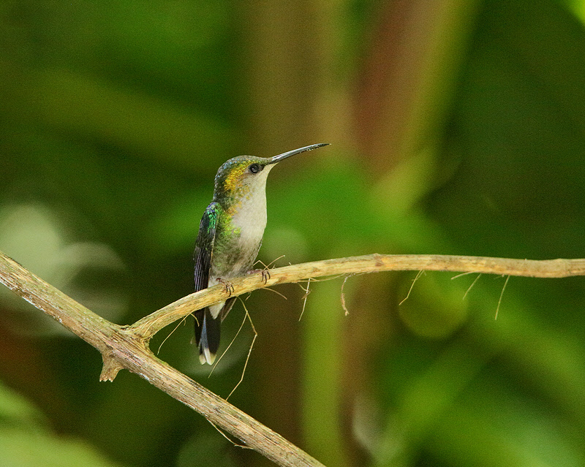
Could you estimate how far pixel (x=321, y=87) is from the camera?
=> Roughly 37.2 cm.
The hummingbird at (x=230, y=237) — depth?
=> Roughly 29.5 cm.
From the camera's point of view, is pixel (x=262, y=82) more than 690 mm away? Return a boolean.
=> False
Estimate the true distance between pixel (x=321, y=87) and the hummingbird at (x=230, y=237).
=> Roughly 10.4 cm.
